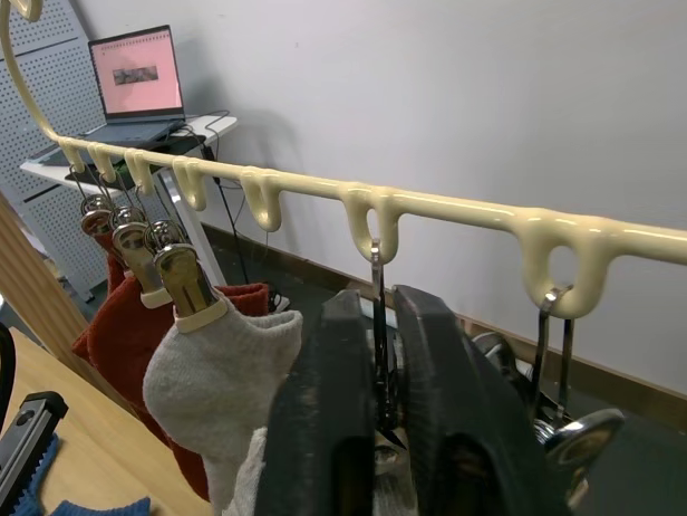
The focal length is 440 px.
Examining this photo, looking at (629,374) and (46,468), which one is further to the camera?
(629,374)

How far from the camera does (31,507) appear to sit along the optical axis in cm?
30.4

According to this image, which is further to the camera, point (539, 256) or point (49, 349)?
point (49, 349)

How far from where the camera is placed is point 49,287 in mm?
402

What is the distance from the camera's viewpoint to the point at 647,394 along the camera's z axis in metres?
0.835

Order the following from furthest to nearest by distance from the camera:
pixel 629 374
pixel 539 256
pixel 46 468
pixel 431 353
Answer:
pixel 629 374, pixel 46 468, pixel 539 256, pixel 431 353

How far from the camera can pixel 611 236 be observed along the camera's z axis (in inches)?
3.46

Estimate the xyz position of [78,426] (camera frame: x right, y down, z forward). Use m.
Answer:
(-0.224, 0.142, 0.362)

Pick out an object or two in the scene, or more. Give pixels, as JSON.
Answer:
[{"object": "metal clip", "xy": [380, 359]}]

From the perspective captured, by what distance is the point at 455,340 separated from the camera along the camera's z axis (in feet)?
0.248

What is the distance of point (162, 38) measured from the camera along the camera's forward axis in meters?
1.029

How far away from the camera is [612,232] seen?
0.088m

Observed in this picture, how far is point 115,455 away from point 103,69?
1.208m

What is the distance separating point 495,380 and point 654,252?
0.044m

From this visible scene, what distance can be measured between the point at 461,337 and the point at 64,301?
0.449 metres

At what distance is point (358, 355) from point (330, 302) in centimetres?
2.2

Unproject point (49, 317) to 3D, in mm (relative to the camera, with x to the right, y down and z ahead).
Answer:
(-281, 57, 408)

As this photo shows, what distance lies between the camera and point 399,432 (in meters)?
0.078
